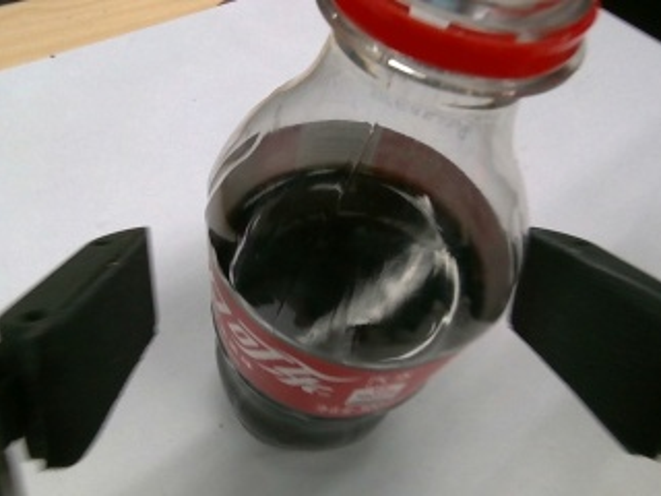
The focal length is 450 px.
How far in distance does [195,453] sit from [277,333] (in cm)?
9.3

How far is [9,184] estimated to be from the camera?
0.635 feet

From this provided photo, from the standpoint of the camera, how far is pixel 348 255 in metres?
0.085

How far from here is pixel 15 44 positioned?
273mm

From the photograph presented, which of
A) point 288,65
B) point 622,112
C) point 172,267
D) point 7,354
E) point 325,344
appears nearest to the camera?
point 7,354

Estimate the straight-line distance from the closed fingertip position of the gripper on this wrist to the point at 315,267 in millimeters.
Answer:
28

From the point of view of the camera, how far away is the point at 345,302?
0.084 metres

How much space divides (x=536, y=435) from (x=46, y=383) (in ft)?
0.570

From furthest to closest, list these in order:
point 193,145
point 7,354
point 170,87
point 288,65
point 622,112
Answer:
1. point 622,112
2. point 288,65
3. point 170,87
4. point 193,145
5. point 7,354

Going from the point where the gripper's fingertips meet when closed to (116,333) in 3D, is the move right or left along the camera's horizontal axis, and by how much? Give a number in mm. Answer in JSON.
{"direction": "left", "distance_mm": 44}

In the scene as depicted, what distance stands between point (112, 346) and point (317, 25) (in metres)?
0.281

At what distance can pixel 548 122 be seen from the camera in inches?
11.30

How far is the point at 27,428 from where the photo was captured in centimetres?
6.5

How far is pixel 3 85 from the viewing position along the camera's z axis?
226 mm

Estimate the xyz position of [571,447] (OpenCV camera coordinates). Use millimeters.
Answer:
(92, 77, 177)

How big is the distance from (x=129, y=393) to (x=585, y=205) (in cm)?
24.4

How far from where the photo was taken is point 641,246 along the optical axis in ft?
0.796

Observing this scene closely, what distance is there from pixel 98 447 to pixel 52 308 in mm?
104

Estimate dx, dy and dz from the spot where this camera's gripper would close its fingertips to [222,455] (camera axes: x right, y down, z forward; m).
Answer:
(-0.040, 0.069, 0.039)

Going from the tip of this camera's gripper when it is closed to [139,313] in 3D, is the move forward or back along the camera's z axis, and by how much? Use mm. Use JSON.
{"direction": "back", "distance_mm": 20}

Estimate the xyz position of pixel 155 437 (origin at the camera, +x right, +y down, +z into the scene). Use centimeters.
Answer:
(-6.0, 6.5, 15.1)

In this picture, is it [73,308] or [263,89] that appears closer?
[73,308]

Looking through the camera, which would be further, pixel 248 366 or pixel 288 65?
pixel 288 65

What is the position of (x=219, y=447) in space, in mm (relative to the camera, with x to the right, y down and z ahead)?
(-38, 69, 153)

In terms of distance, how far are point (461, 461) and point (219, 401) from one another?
0.298 ft

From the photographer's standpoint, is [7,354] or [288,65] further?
[288,65]

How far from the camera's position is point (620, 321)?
0.078 metres
